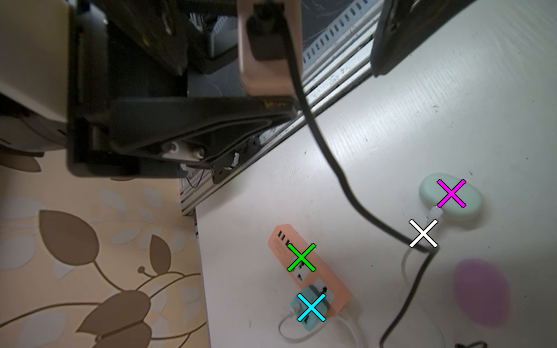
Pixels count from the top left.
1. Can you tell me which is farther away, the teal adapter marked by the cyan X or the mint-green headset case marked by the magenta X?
the teal adapter
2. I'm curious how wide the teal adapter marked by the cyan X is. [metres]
roughly 0.05 m
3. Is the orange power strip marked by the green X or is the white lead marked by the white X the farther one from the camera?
the orange power strip
